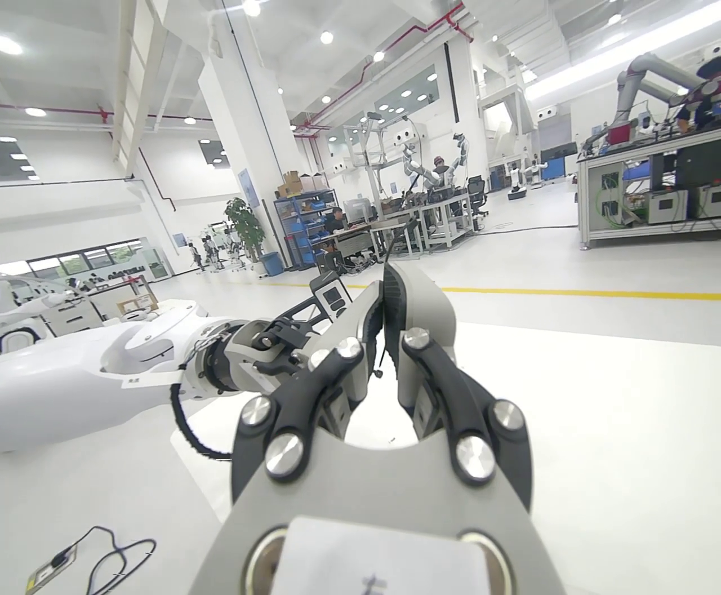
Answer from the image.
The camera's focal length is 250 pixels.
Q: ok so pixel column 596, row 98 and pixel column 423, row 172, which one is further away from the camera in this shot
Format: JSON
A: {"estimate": "pixel column 596, row 98"}
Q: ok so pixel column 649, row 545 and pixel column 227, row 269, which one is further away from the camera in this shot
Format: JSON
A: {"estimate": "pixel column 227, row 269"}
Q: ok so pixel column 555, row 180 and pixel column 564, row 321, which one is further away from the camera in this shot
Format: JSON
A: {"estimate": "pixel column 555, row 180"}
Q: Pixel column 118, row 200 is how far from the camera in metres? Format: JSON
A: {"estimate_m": 5.60}
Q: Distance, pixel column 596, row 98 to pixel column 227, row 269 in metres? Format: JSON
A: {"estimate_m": 8.45}
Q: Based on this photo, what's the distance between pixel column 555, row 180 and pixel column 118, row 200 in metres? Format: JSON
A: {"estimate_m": 9.86}
